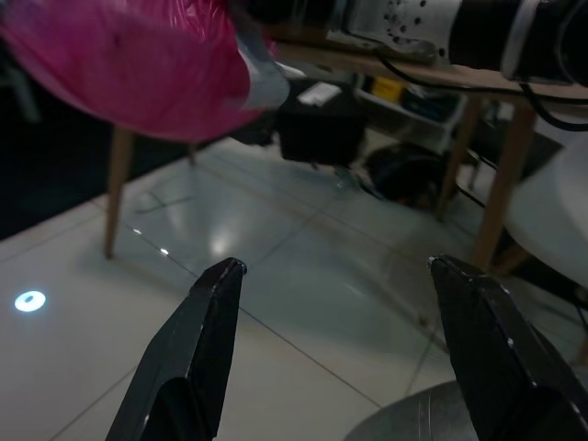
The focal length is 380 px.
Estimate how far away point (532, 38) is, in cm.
27.3
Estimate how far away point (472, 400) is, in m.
0.082
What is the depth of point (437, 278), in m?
0.109
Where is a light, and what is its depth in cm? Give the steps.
Location: (31, 300)
Endpoints: (15, 301), (44, 301)
Size in the image = 44 - 15 = 29 px
Actual size ≈ 6.5 cm
Distance = focal length * actual size / size in the image = 380 * 6.5 / 29 = 85.2 cm
